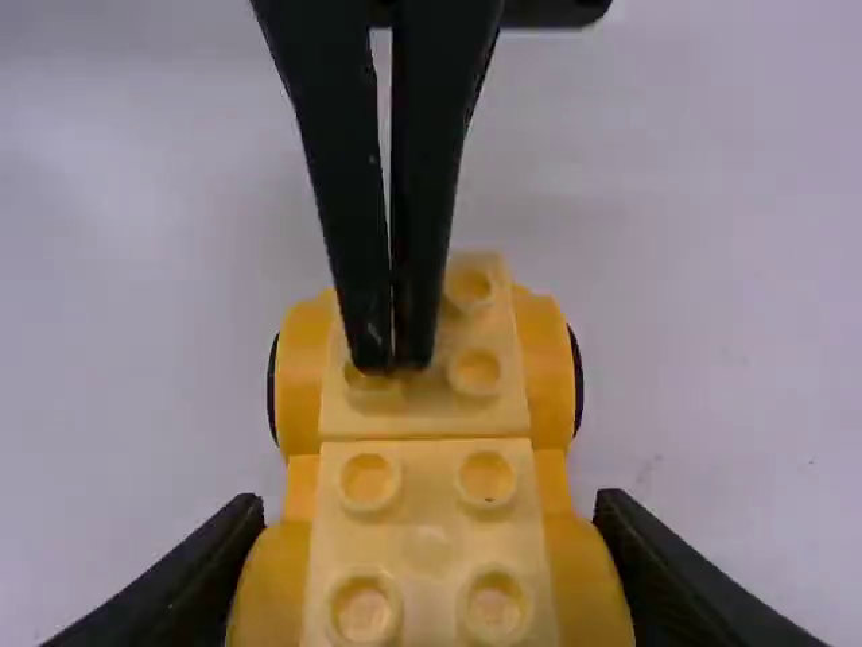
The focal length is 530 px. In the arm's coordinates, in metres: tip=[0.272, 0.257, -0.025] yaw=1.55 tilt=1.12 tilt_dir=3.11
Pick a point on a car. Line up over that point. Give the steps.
Car: at (424, 472)
Where the gripper would land: (436, 523)
Offset right in the image ≈ -0.002 m
Offset up in the image ≈ 0.001 m
Image right, in the arm's axes = (cos(yaw), sin(yaw)) = (cos(1.55), sin(1.55)) = (0.021, 1.000)
Image up, in the arm's axes = (-sin(yaw), cos(yaw)) = (-1.000, 0.021)
Move = offset right × image right + offset up × image up = -0.002 × (0.021, 1.000) + 0.001 × (-1.000, 0.021) = (-0.001, -0.002) m
New position = tip + move = (0.272, 0.257) + (-0.001, -0.002) = (0.271, 0.255) m
Length of the move = √((-0.001)² + (-0.002)²) = 0.002 m
Lined up already (within 0.02 m)? 0.002 < 0.02, so yes
